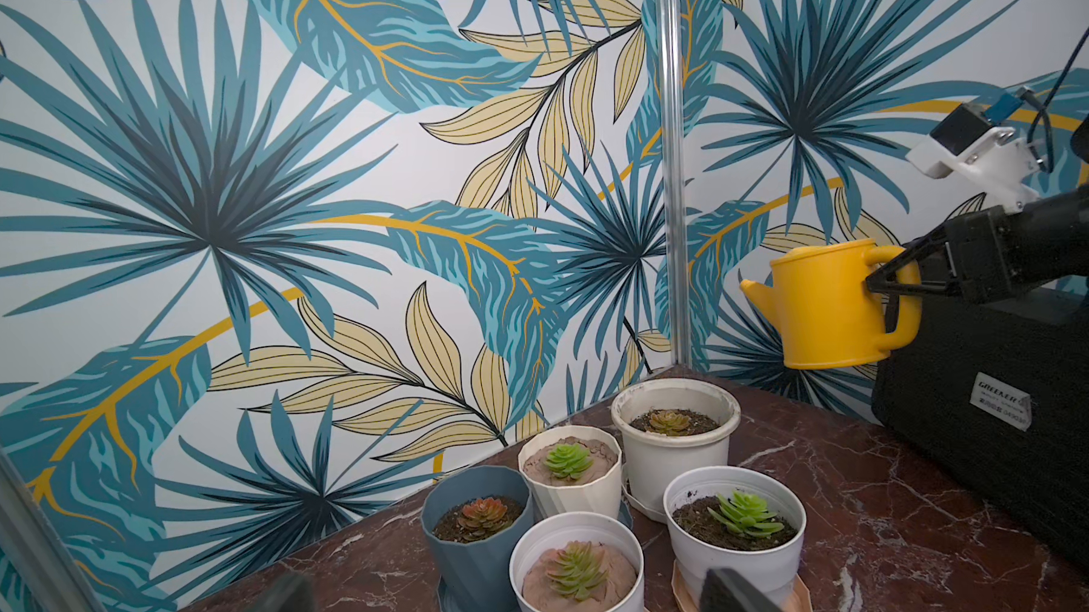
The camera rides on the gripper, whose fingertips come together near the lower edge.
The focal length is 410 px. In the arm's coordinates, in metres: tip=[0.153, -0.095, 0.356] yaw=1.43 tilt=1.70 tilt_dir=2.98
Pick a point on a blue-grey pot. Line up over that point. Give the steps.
Blue-grey pot: at (472, 565)
Where the gripper would land: below the image
Error right in the image: about -0.076 m
Error up in the image: about 0.270 m
Image right, in the arm's axes = (cos(yaw), sin(yaw)) = (cos(1.43), sin(1.43)) = (0.140, 0.990)
Image up, in the arm's axes = (-sin(yaw), cos(yaw)) = (-0.990, 0.140)
Move = error right * image right + error up * image up = -0.076 * (0.140, 0.990) + 0.270 * (-0.990, 0.140) = (-0.278, -0.037) m
Target = tip + move = (0.153, -0.095) + (-0.278, -0.037) = (-0.125, -0.132) m
Distance to move = sqrt((-0.278)^2 + (-0.037)^2) = 0.280 m
Lined up already (within 0.02 m)? 0.280 >= 0.02, so no
